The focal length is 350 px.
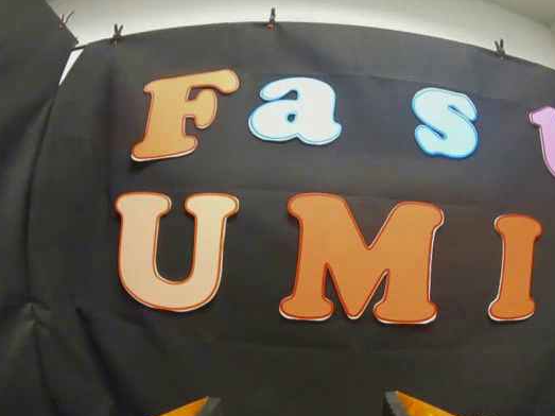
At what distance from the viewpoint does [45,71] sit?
2.706 feet

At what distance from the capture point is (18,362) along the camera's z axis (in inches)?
22.09

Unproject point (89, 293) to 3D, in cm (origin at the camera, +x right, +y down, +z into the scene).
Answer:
(-48.7, 23.3, 75.0)

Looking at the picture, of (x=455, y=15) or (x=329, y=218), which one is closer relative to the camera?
(x=329, y=218)

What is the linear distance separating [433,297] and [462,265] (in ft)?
0.36

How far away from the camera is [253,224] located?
2.476ft

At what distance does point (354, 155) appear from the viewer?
0.78 meters

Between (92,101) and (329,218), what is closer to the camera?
(329,218)

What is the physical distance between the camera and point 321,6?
152.2cm

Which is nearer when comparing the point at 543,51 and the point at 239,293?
the point at 239,293

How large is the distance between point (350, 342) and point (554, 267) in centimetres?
57.9

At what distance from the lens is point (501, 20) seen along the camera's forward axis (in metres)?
1.44

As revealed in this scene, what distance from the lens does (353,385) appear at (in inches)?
25.56

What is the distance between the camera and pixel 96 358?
28.15 inches

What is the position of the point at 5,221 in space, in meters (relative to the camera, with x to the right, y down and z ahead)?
(-0.683, 0.011, 0.648)

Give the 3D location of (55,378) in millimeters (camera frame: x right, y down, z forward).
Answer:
(-588, 471, 630)

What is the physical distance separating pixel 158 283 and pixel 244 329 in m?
0.23

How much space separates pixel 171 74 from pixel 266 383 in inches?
38.58

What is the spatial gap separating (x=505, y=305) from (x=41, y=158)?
1291mm

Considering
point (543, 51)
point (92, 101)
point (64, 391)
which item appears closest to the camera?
point (64, 391)

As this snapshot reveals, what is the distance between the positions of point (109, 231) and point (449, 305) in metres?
0.84

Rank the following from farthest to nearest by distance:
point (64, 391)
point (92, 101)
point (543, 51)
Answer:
point (543, 51)
point (92, 101)
point (64, 391)

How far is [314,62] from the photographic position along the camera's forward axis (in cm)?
89.0
